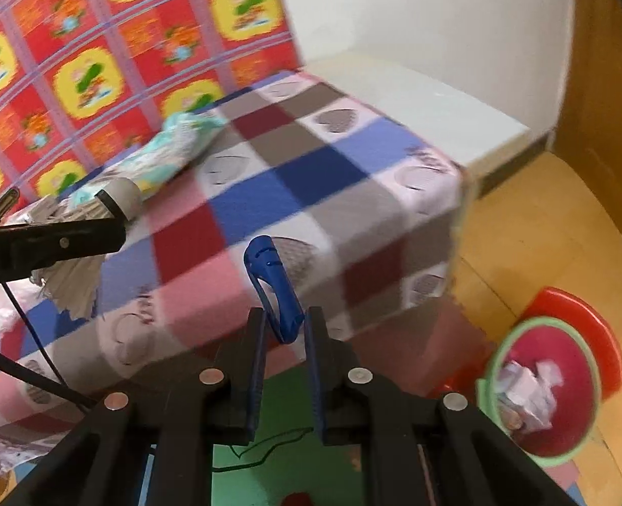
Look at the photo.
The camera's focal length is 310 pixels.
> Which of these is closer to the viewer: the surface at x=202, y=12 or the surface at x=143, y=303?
surface at x=143, y=303
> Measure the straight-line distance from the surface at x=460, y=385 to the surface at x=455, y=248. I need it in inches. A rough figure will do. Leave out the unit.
16
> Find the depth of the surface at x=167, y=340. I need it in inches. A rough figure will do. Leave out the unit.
9
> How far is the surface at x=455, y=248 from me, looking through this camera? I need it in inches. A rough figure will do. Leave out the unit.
13
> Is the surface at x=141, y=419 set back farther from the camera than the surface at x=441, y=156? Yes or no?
no
